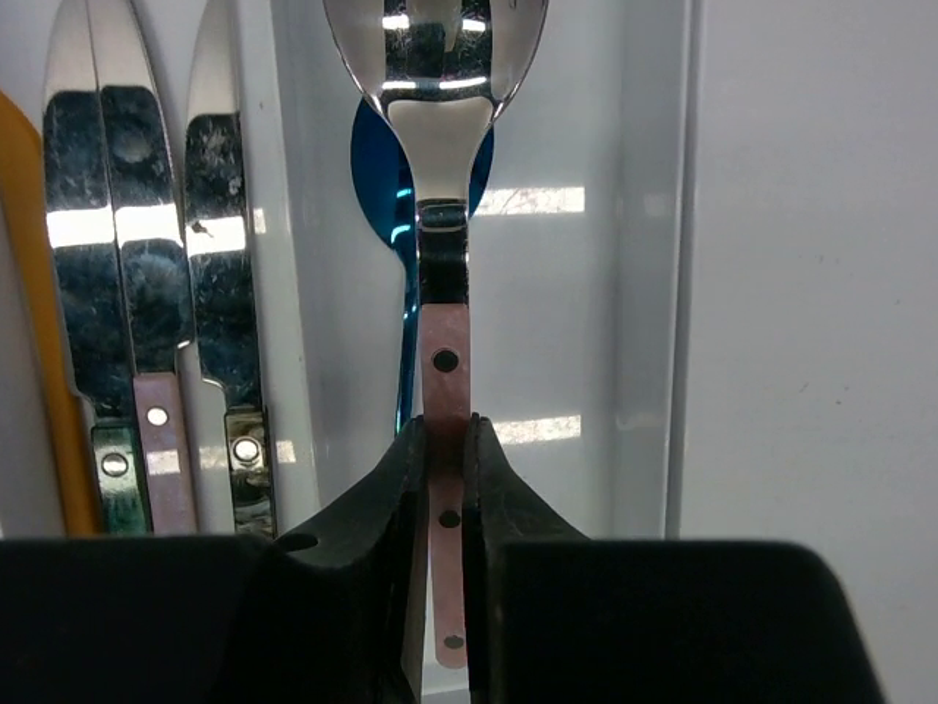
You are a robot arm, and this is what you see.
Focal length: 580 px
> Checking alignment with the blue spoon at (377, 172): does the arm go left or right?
The answer is left.
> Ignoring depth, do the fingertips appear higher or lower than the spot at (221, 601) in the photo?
In the photo, the fingertips appear higher than the spot at (221, 601).
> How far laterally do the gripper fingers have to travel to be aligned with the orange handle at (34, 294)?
I'd say 116 millimeters to the left.
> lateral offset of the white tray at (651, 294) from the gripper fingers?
64 millimeters to the right, more or less.
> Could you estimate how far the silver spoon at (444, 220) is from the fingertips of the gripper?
Close to 55 millimeters.
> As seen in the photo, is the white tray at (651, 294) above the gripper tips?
Yes.
